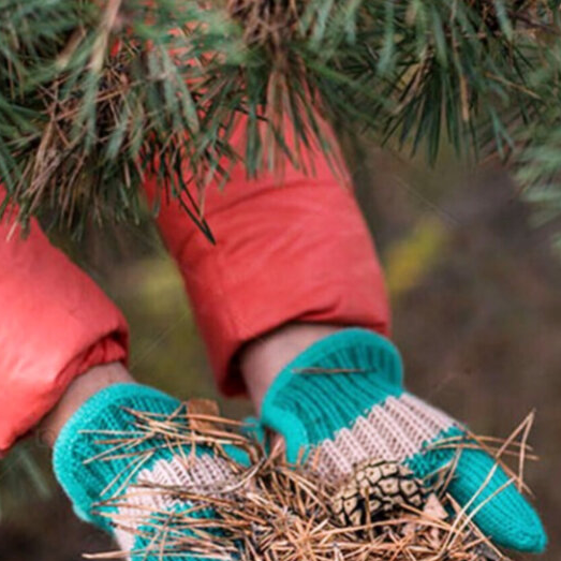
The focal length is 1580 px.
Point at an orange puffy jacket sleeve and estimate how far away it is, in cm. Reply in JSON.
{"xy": [276, 254], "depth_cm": 74.4}
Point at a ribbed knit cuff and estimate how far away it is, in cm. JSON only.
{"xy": [331, 386], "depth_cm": 73.9}
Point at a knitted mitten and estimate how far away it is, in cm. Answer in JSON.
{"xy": [427, 441], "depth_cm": 71.2}
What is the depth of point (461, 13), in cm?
58.8
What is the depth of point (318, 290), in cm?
74.8
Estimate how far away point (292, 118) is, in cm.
59.1
